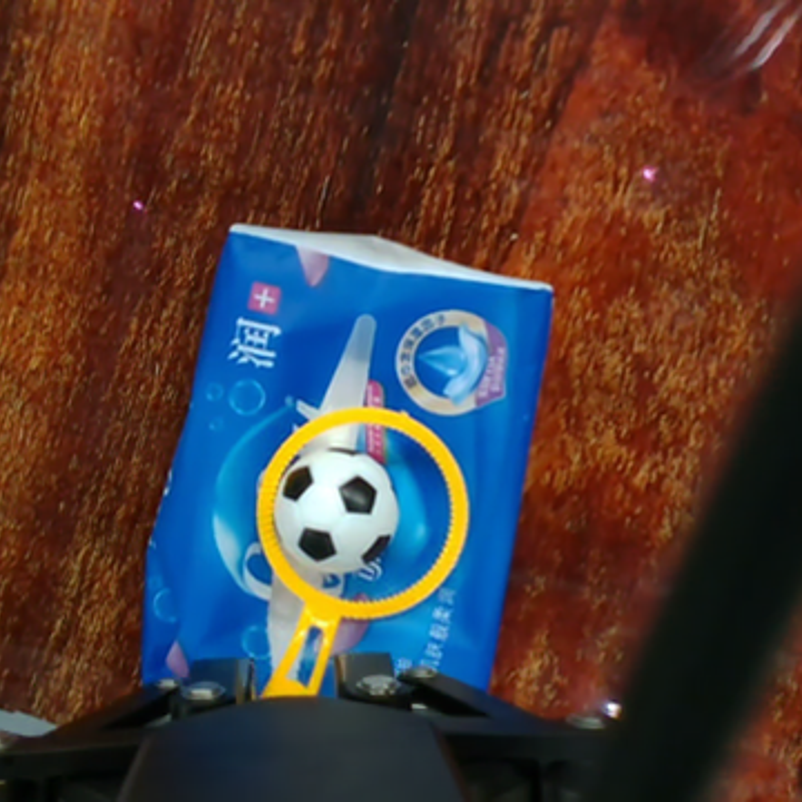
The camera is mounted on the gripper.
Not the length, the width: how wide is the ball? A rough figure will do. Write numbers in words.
three centimetres

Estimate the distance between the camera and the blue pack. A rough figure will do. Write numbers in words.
twenty-nine centimetres

